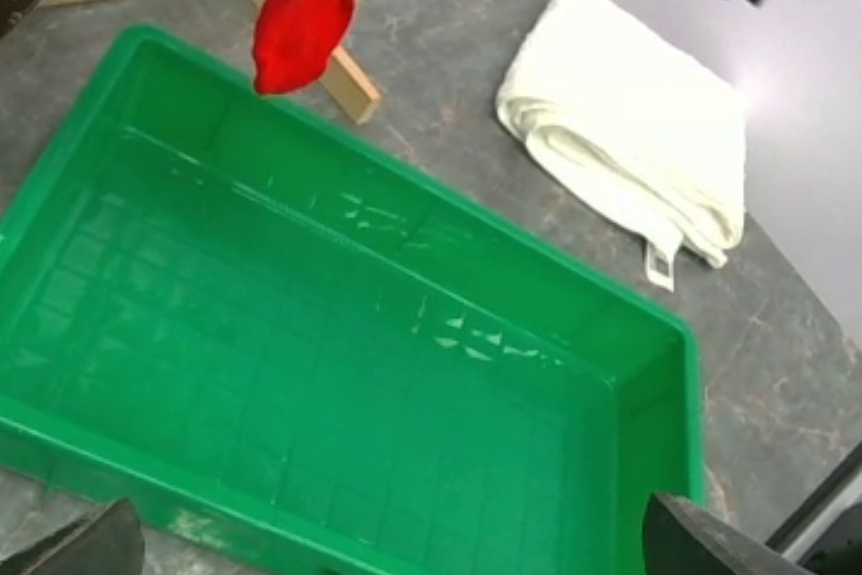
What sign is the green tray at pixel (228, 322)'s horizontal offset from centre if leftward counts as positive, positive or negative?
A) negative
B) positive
B
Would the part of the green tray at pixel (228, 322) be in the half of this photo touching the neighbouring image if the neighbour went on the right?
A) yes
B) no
B
